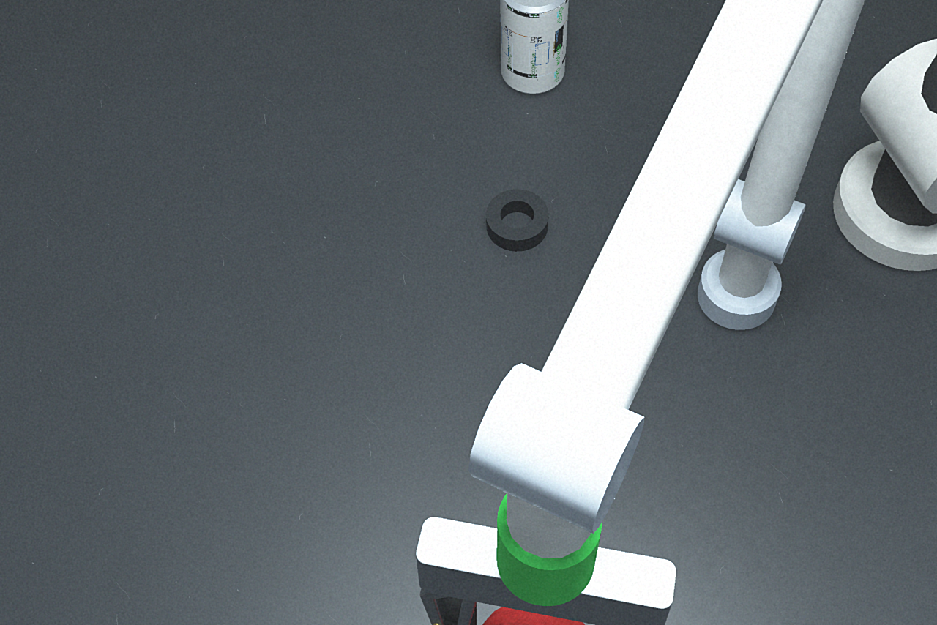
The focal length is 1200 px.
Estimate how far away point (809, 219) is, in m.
1.150
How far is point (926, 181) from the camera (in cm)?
100.1
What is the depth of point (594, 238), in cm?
114.6
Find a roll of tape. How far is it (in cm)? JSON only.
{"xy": [520, 235], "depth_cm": 112.7}
